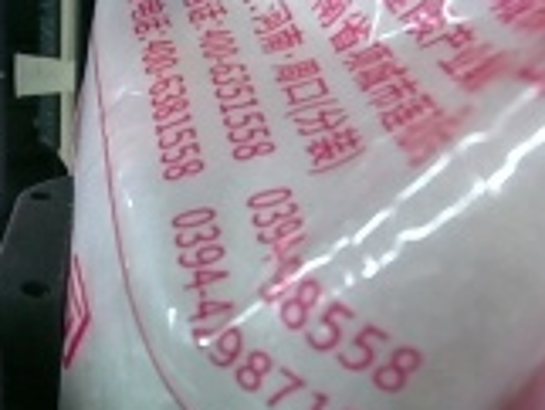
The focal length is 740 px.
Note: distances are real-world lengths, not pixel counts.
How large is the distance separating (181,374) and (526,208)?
0.111ft

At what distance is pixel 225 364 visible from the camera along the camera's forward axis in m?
0.069

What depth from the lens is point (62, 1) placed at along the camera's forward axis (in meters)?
1.495

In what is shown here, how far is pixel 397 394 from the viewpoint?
0.066 metres

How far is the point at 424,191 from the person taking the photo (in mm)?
66

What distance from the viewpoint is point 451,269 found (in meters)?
0.064

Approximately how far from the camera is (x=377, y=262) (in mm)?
65

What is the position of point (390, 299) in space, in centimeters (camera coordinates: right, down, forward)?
(1.0, 0.8, 6.5)

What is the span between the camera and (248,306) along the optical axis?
70mm

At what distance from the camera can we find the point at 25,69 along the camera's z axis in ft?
4.891

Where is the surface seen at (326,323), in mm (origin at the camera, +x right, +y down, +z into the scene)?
(5, 11, 67)

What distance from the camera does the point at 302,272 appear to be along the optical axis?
2.69 inches

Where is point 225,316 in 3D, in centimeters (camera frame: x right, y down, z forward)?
(-0.5, 1.1, 7.0)
